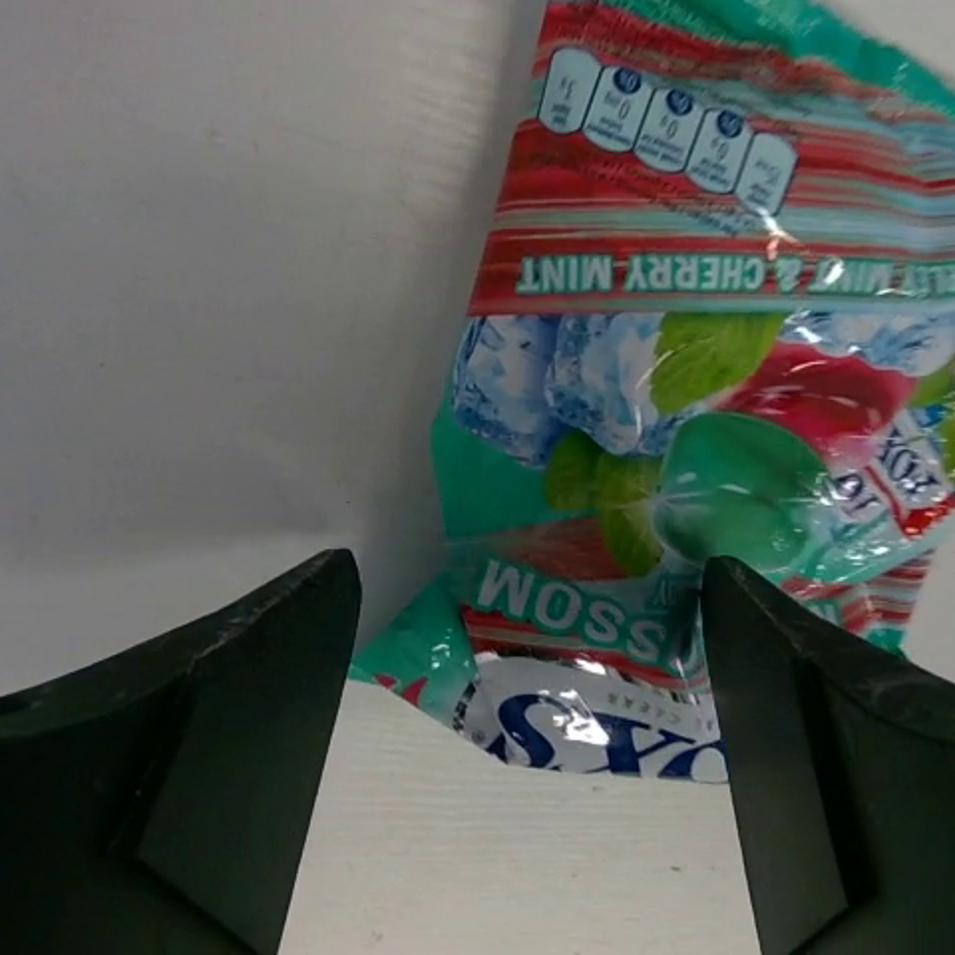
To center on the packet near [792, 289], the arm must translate right.
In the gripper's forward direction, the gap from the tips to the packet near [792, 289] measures 0.027 m.
